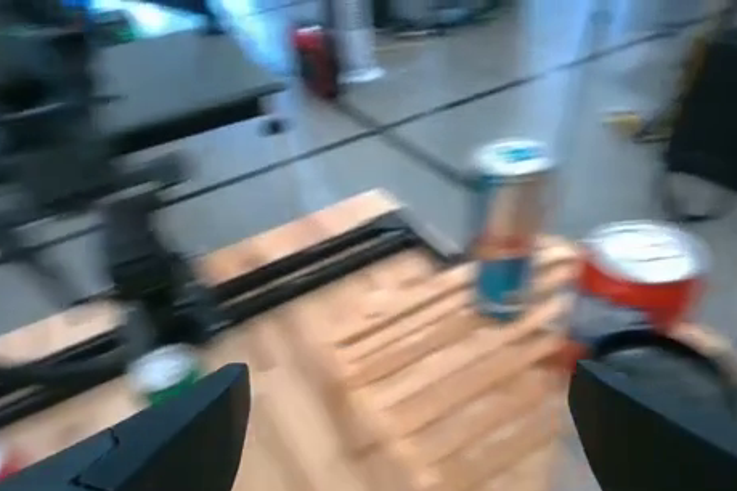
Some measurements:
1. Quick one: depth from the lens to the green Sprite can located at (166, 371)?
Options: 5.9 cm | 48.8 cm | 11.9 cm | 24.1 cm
48.8 cm
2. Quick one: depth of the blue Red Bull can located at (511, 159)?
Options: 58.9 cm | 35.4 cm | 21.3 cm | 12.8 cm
35.4 cm
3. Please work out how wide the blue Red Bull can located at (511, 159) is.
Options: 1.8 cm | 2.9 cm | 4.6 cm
4.6 cm
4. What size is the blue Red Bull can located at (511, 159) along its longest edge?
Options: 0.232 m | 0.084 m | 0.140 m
0.140 m
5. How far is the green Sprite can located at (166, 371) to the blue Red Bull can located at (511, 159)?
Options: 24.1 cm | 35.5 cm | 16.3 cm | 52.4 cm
35.5 cm
